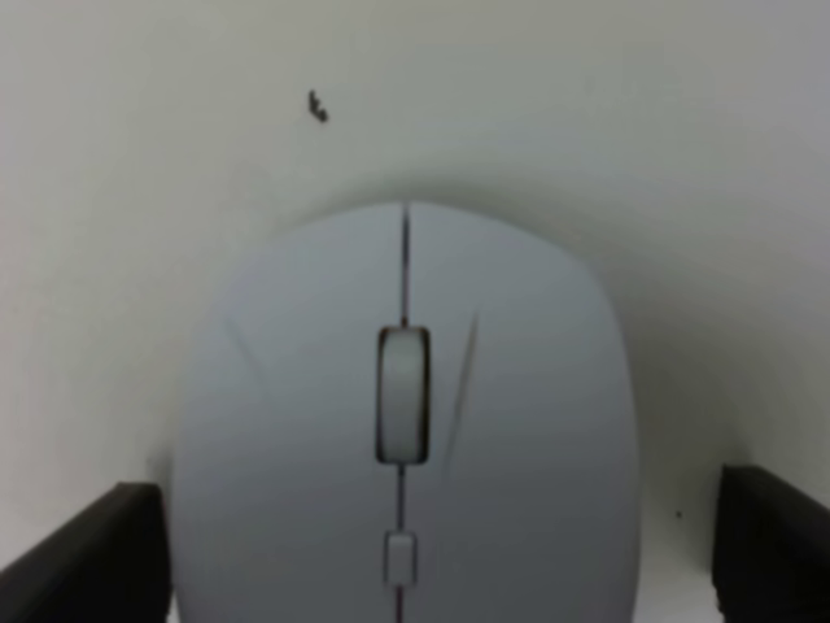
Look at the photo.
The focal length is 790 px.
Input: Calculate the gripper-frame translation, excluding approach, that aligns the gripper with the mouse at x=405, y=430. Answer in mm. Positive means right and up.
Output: [-4, 22]
